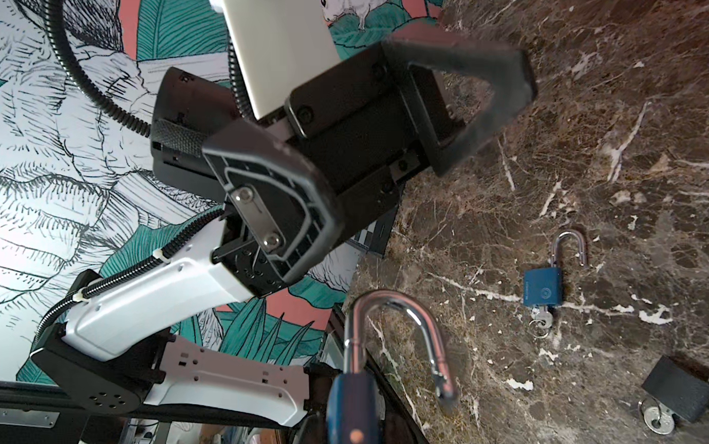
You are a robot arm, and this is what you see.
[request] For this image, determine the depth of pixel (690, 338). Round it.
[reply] ~25cm
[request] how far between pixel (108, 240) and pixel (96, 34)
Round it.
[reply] ~34cm
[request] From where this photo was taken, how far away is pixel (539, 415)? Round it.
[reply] ~33cm
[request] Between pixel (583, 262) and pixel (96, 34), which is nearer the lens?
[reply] Pixel (583, 262)
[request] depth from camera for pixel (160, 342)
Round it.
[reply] ~39cm
